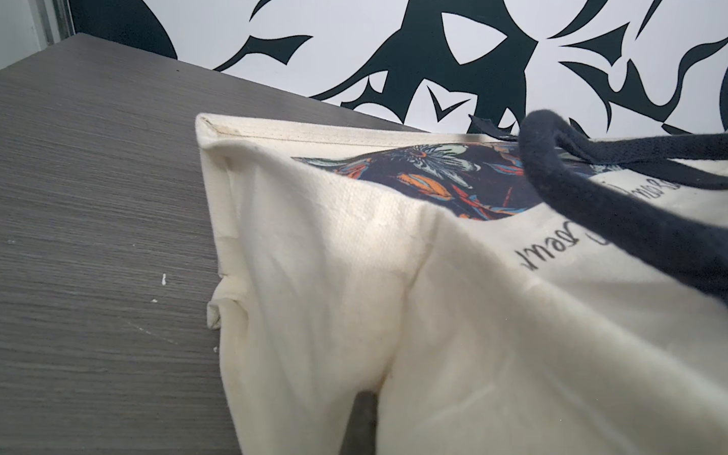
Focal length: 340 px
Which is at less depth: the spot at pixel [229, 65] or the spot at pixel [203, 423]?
The spot at pixel [203, 423].

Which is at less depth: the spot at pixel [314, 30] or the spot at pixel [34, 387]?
The spot at pixel [34, 387].

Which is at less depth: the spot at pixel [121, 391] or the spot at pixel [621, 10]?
The spot at pixel [121, 391].

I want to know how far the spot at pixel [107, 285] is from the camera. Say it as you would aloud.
Nine inches.

